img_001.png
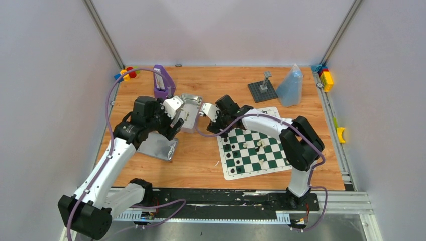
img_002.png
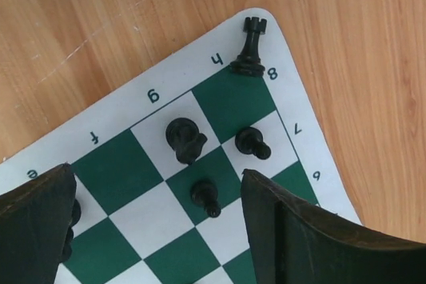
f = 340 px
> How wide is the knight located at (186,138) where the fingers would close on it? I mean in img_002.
~17 mm
